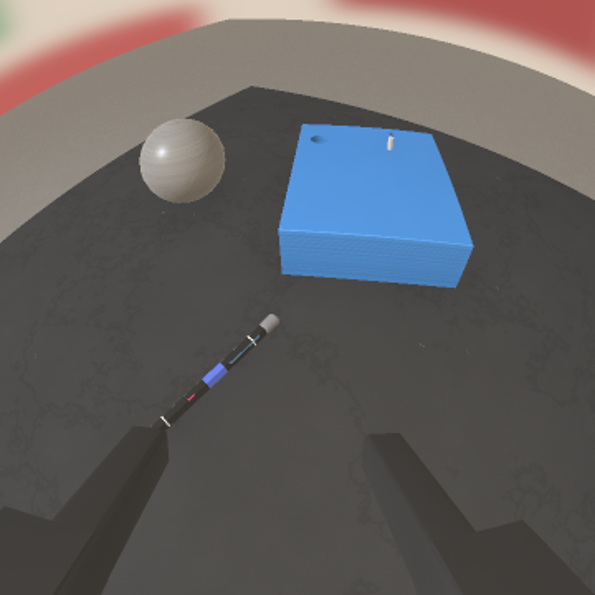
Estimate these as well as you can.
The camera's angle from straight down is 39 deg.
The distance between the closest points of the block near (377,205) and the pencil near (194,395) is 34 millimetres.
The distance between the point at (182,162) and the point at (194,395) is 156 millimetres.
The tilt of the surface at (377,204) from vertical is 90 deg.
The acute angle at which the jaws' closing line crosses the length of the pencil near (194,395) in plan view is 49 deg.
